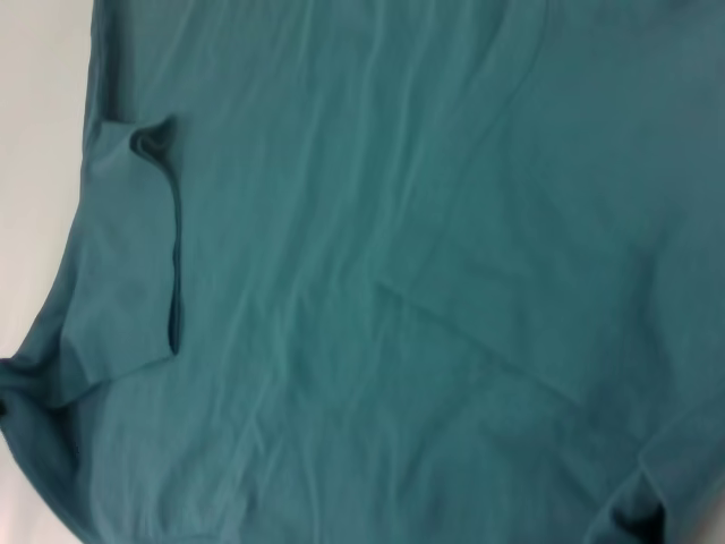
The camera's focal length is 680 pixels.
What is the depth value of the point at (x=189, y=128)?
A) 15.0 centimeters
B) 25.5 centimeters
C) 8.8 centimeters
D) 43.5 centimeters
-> D
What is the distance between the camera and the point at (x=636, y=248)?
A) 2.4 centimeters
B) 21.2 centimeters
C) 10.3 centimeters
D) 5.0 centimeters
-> B
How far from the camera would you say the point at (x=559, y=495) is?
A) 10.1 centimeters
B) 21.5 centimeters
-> B
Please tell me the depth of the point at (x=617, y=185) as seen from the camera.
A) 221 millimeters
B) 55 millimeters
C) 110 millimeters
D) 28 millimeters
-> A
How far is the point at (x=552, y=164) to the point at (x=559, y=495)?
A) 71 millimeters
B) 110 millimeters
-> B
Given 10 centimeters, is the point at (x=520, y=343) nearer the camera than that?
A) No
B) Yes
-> A
